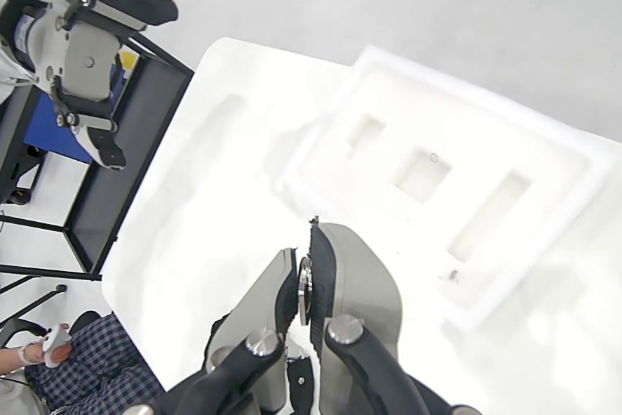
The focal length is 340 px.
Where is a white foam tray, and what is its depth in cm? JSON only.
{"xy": [456, 183], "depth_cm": 35.4}
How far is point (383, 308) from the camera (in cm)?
9.4
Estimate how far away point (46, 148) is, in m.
1.79
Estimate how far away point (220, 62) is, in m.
0.63
